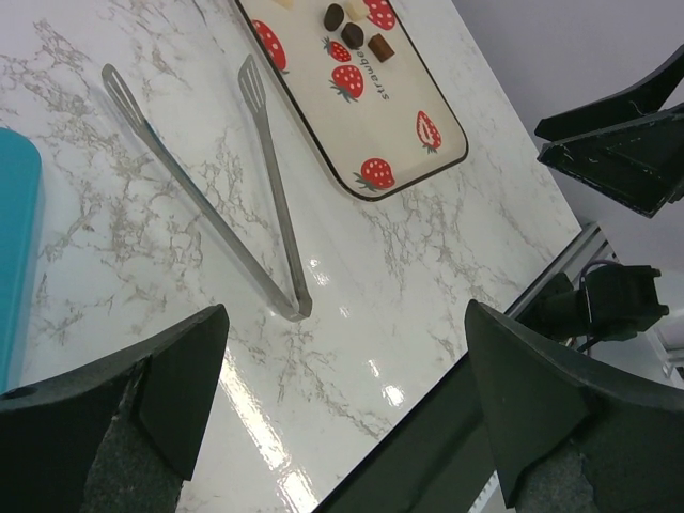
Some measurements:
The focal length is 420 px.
estimated depth of point (399, 27): 628 millimeters.
3D dist point (337, 333) to point (29, 152): 287 millimeters.
point (467, 148) z distance from camera: 610 millimeters.
camera-nearest of point (337, 333) and point (29, 152): Point (29, 152).
estimated depth of point (159, 208): 363 millimeters.
